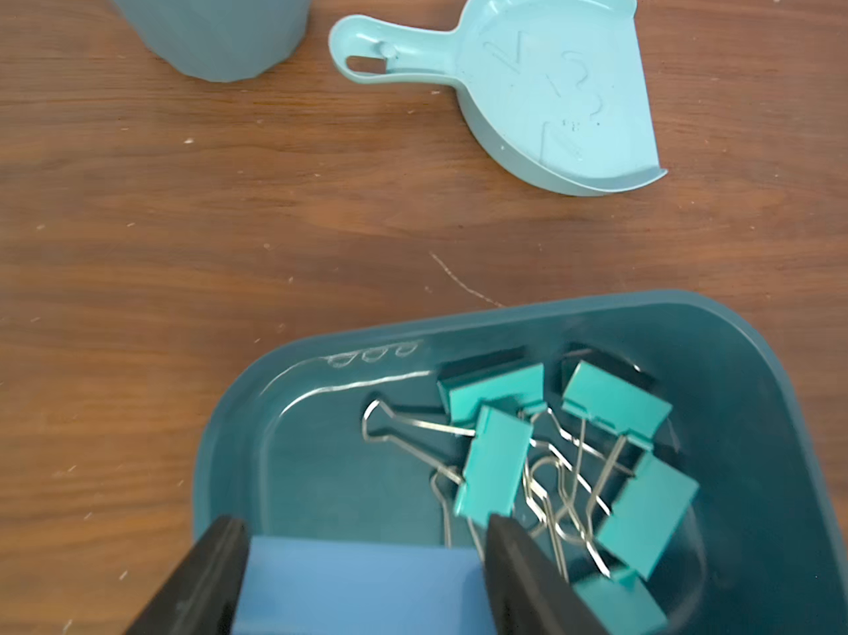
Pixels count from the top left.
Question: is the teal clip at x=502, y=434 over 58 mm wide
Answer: no

